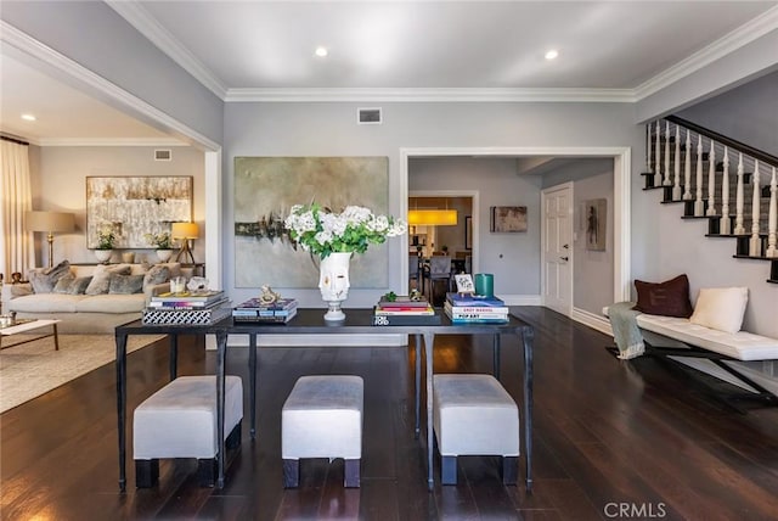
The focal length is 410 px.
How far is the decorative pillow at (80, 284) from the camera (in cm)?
577.3
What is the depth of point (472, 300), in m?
2.16
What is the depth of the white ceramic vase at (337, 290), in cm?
221.3
